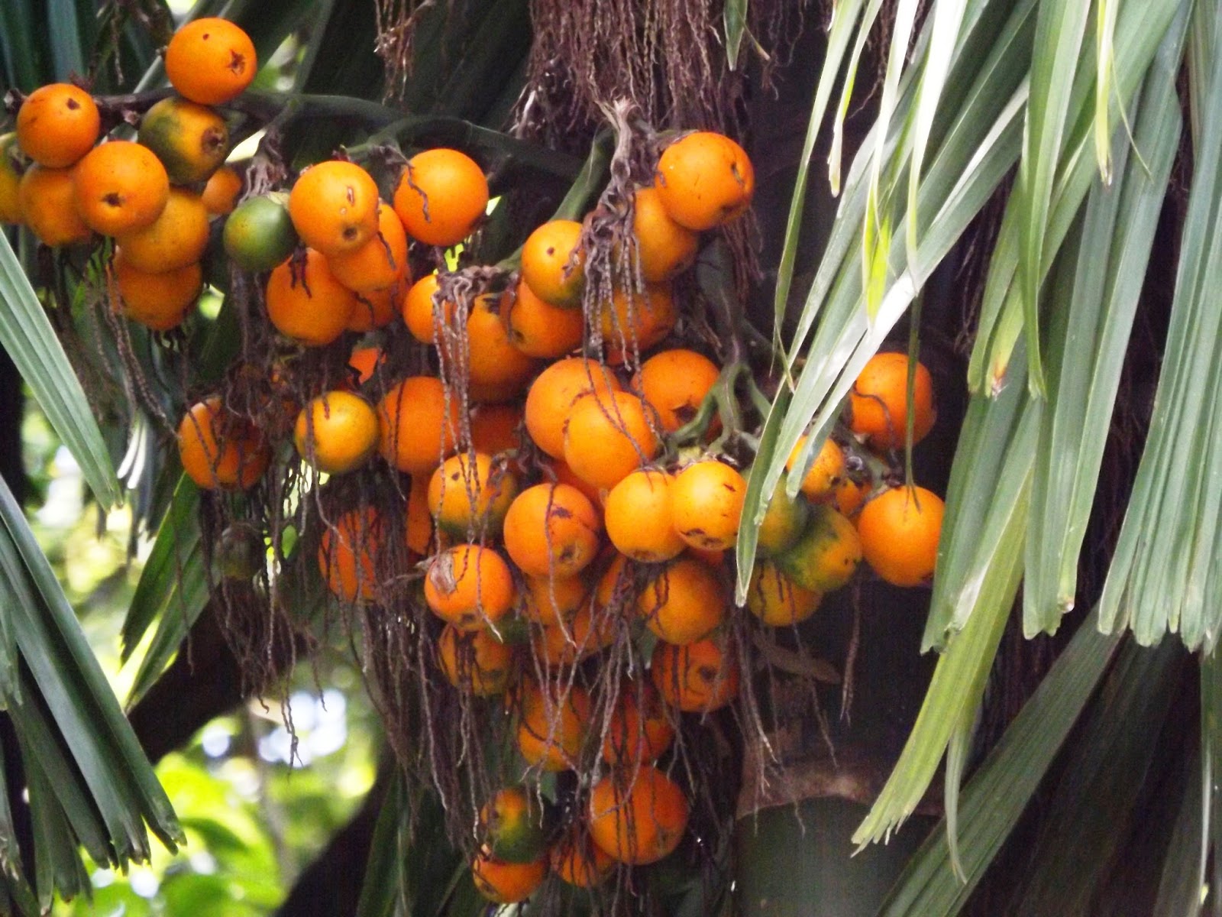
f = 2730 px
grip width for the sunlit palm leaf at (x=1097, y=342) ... 2.9 centimeters
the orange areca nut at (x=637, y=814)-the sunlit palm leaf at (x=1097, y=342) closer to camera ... The sunlit palm leaf
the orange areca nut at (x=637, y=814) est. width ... 4.6 centimeters
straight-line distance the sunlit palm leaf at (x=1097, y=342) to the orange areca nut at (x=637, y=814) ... 36.3 centimeters
